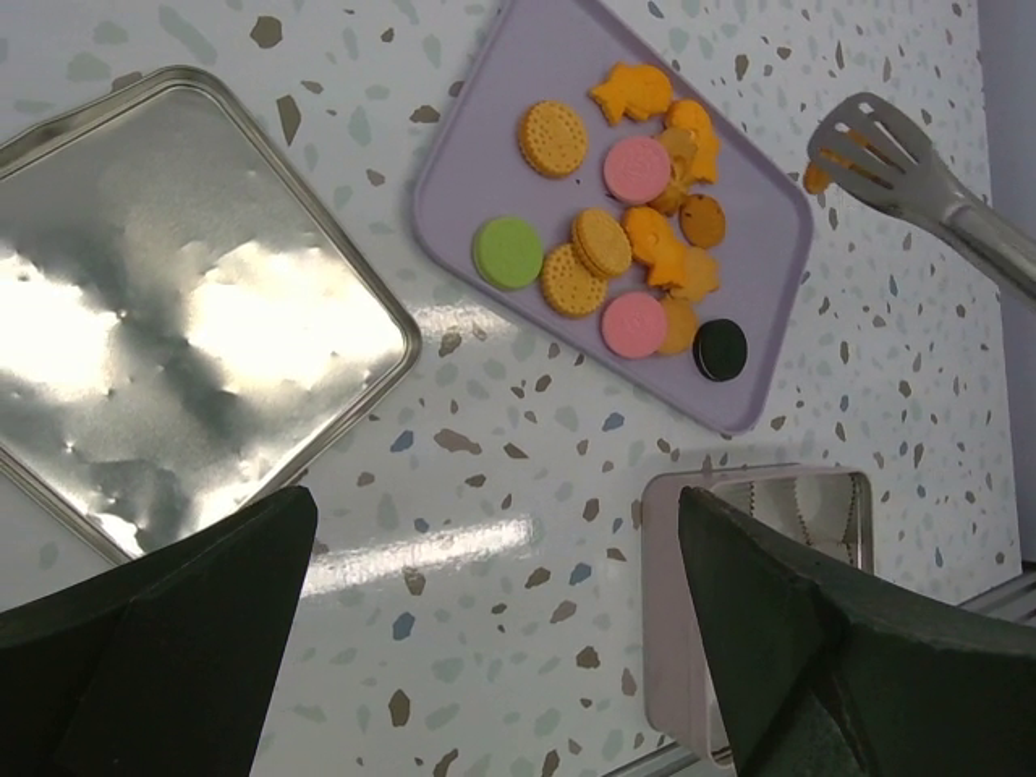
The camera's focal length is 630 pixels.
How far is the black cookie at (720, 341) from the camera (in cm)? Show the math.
Physical size ≈ 4.5 cm
Opposite edges: (720, 319), (720, 381)
Size in the image = 381 - 319 = 62 px
Distance = focal length × physical size / size in the image = 630 × 4.5 / 62 = 45.7 cm
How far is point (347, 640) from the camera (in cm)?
33.8
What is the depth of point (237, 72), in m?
0.320
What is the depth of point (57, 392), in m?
0.278
